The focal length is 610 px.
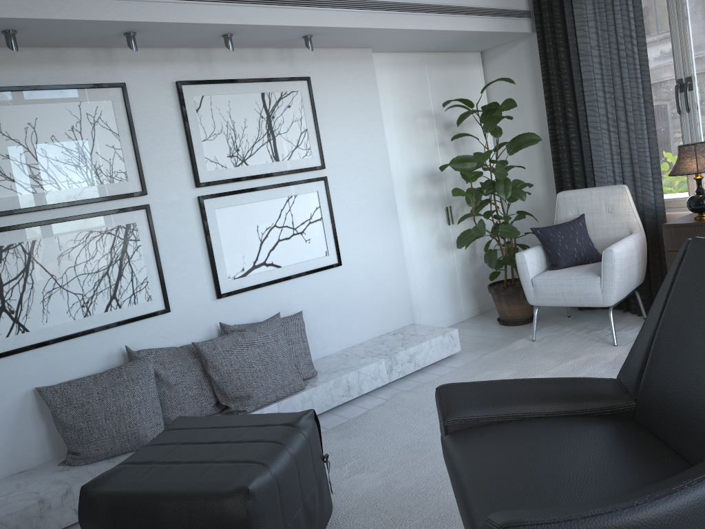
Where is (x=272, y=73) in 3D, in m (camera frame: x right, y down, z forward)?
(-0.44, -0.90, 3.31)

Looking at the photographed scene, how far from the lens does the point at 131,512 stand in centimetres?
167

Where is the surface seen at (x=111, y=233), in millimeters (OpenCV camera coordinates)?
(-1091, -31, 2757)

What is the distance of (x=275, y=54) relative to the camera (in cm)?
332

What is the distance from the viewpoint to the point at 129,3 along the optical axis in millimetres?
2461

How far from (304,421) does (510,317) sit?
2.34m

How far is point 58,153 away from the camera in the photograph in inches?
103

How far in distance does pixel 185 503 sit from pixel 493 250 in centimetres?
274

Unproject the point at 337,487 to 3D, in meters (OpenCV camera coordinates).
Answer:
(-0.06, 0.91, 2.26)

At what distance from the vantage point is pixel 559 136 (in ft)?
13.0

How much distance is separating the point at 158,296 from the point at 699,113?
3.10 m

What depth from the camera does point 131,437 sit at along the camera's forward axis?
2.52 metres

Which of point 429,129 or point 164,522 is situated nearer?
point 164,522

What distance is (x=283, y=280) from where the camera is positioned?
329 cm

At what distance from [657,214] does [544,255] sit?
69 cm

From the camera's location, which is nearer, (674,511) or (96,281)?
(674,511)

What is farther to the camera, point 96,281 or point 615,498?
point 96,281

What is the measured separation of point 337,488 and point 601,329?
2.08m

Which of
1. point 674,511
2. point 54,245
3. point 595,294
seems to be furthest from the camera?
point 595,294

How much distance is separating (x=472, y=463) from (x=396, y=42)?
2.80 meters

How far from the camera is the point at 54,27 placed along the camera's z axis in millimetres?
2390

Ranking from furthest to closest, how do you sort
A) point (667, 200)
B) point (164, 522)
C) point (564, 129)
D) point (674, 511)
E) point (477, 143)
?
point (477, 143)
point (564, 129)
point (667, 200)
point (164, 522)
point (674, 511)

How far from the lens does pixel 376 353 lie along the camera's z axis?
3.37m
